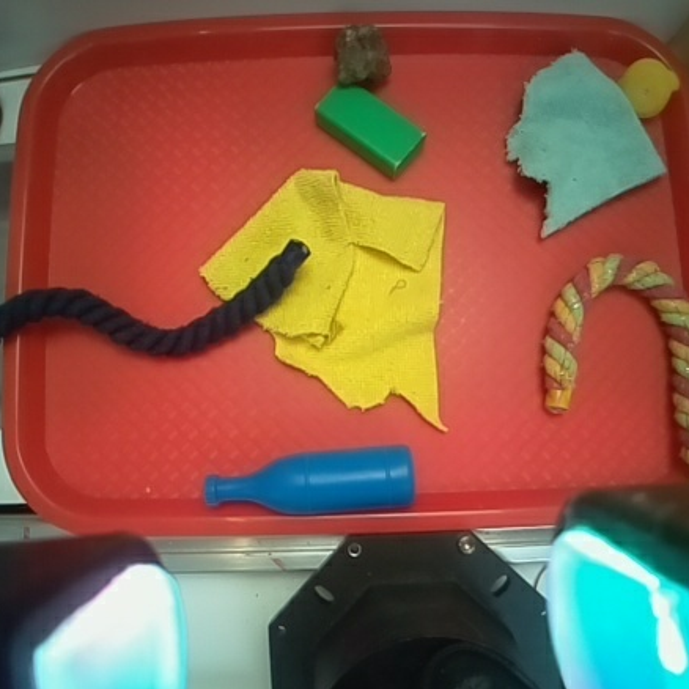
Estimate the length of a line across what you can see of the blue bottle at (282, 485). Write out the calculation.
Real size: about 12.4 cm
Edges: (203, 492), (413, 476)
Apparent size = sqrt((413 - 203)^2 + (492 - 476)^2) = 211 px
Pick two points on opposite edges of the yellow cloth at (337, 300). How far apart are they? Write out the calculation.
Real size: about 12.5 cm
Edges: (315, 376), (369, 191)
Apparent size = sqrt((369 - 315)^2 + (376 - 191)^2) = 193 px
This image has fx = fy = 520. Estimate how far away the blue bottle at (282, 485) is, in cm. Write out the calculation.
Depth = focal length * real size / apparent size = 520 * 12.4 / 211 = 30.6 cm
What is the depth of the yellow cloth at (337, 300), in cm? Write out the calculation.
Depth = focal length * real size / apparent size = 520 * 12.5 / 193 = 33.7 cm
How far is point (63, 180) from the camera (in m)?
0.339
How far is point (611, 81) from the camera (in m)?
0.333
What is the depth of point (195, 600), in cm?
31.9
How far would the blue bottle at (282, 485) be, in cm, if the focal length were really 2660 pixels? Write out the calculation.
Depth = focal length * real size / apparent size = 2660 * 12.4 / 211 = 156.3 cm
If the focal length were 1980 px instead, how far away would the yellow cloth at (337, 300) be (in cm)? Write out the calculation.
Depth = focal length * real size / apparent size = 1980 * 12.5 / 193 = 128.2 cm
